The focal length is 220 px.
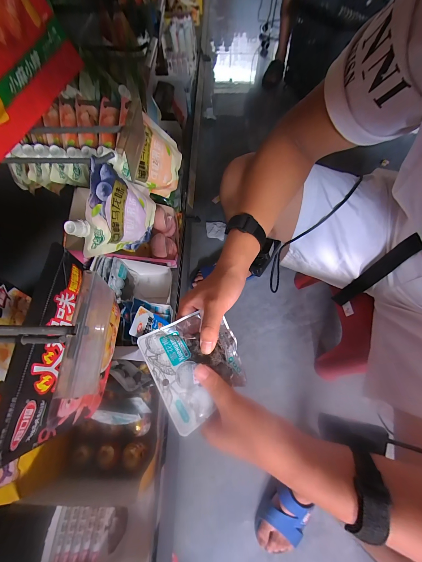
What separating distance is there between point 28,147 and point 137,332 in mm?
372

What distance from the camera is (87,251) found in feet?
0.95

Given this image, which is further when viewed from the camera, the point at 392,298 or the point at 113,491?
the point at 392,298

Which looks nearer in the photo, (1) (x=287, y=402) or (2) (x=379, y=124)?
(2) (x=379, y=124)

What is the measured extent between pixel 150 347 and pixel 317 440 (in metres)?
0.21

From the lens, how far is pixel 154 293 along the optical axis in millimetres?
669

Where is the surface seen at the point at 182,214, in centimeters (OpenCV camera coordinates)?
(-10.1, -23.7, 78.6)

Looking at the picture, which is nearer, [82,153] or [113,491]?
[82,153]

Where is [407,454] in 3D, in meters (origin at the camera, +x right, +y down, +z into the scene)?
(0.226, 0.200, 0.253)

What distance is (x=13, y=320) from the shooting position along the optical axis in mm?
276

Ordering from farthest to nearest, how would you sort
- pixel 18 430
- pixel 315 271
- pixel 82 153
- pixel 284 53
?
pixel 284 53 > pixel 315 271 > pixel 82 153 > pixel 18 430

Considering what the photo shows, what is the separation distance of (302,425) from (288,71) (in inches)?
67.34

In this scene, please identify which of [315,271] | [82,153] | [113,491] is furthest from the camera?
[315,271]

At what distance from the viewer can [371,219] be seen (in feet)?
1.38

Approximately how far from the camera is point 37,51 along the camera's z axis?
200mm

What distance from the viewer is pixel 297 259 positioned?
21.29 inches

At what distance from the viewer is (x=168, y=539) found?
575 mm

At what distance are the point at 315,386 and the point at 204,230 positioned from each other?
0.73 m

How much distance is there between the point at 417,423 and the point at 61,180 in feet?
2.20

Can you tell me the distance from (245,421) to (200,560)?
0.67 meters

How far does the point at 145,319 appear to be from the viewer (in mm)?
527

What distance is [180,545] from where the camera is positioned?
575mm

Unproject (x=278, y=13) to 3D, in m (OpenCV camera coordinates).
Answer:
(0.403, -1.598, 1.316)
